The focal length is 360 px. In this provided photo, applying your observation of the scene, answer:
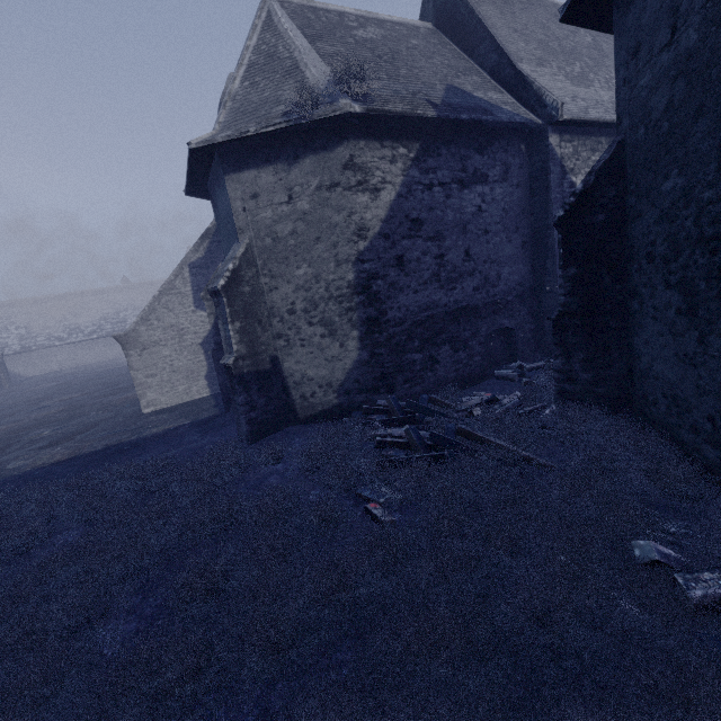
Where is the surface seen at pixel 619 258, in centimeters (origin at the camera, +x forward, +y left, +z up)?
(626, -449, 177)

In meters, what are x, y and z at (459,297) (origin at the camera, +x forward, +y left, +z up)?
(10.08, -2.76, 1.75)

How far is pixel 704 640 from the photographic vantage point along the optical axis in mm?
2850

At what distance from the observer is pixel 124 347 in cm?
1405

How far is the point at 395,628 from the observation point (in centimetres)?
344

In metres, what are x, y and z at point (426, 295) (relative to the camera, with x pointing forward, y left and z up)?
(9.52, -1.74, 1.71)

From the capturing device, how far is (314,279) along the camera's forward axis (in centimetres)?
905

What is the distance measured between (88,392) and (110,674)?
2371 cm

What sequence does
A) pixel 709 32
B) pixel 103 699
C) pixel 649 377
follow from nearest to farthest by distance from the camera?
pixel 103 699
pixel 709 32
pixel 649 377

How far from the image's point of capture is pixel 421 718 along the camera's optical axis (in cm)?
270

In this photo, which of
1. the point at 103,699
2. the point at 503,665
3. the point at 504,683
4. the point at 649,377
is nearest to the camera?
the point at 504,683

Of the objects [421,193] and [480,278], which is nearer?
[421,193]

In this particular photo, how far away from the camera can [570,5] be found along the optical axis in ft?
18.7

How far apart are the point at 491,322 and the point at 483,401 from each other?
3.53 meters

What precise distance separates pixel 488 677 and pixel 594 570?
1551mm

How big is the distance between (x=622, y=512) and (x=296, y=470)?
5531 mm

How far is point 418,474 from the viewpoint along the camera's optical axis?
18.6 ft

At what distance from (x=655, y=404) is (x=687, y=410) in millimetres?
857

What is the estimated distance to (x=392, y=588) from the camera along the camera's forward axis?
153 inches

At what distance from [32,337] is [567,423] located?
54.2 meters

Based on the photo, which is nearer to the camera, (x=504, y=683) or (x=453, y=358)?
(x=504, y=683)

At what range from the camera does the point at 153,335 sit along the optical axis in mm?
14484

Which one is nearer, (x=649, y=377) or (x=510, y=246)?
(x=649, y=377)
